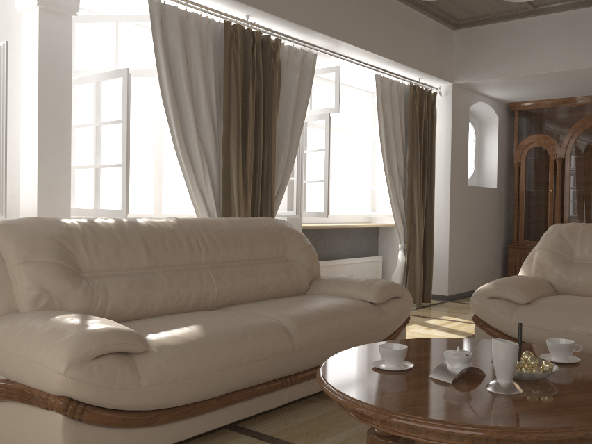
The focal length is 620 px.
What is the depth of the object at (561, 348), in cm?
237.0
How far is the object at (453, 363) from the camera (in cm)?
211.6
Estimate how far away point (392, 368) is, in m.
2.219
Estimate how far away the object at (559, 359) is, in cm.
237.5
